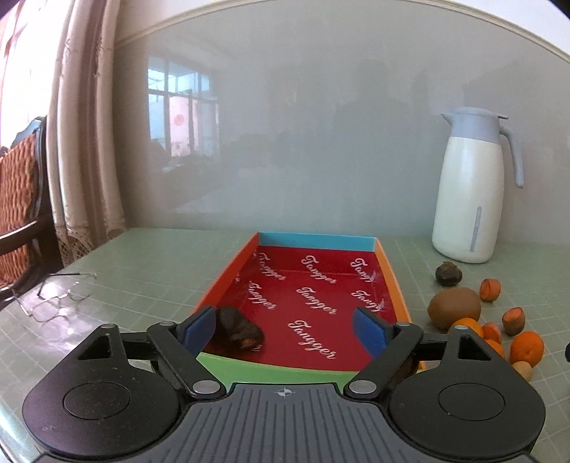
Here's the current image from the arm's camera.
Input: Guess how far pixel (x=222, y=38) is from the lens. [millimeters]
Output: 446
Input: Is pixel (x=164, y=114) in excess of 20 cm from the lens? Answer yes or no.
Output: Yes
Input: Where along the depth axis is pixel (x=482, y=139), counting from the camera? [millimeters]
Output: 318
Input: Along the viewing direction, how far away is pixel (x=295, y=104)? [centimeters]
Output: 47.8
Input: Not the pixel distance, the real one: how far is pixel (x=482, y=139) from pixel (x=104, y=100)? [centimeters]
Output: 80.8
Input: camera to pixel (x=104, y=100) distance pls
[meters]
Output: 0.473
